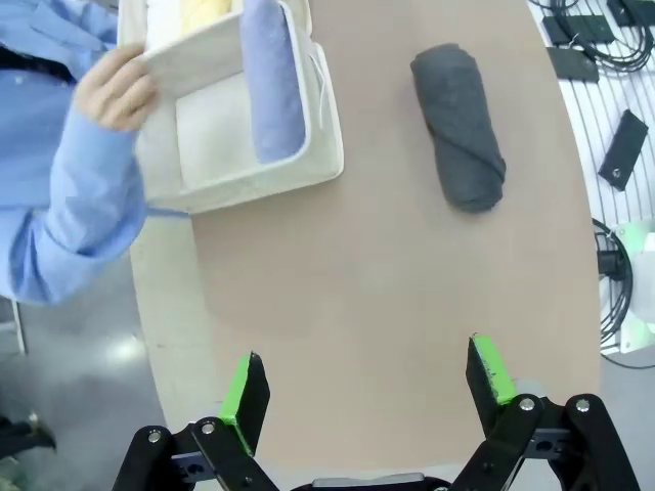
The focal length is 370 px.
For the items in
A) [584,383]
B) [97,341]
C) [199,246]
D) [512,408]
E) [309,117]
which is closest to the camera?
[512,408]

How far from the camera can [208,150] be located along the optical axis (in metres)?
0.56

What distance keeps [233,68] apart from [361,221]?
1.036 feet

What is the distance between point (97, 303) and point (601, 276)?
223.0cm

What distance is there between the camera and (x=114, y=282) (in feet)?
5.83

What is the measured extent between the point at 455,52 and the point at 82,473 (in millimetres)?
3338

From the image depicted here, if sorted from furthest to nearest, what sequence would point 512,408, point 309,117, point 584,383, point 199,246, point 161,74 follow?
point 199,246 > point 161,74 > point 584,383 > point 309,117 > point 512,408

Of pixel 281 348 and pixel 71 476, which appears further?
pixel 71 476

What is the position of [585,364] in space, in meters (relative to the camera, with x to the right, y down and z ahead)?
(0.373, 0.165, 0.421)

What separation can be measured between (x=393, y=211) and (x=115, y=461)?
8.371ft

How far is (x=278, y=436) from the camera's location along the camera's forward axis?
554 mm

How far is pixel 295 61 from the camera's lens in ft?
1.32

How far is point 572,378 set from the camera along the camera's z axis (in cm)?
42.7

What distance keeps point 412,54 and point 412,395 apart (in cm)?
48.9

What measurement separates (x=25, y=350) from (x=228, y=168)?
2.93 metres

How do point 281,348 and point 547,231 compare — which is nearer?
point 547,231

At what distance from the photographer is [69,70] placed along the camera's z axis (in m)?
0.44

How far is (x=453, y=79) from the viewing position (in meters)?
0.39

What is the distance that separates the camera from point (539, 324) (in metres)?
0.44

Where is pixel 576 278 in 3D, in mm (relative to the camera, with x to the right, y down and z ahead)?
(342, 39, 424)

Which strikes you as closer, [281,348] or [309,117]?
[309,117]

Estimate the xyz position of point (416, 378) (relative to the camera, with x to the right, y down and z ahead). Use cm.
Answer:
(12.7, 18.2, 49.2)

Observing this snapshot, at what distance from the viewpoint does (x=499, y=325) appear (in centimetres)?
45.8
